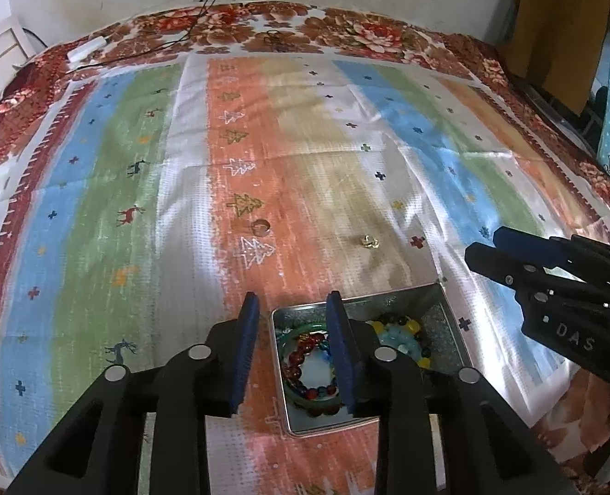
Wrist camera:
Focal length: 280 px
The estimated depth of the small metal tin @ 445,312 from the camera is 8.1 inches.
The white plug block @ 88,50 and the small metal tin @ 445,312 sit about 43.1 inches from each other.
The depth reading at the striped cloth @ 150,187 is 12.2 inches.
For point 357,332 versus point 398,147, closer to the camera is point 357,332.
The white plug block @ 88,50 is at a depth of 20.7 inches.
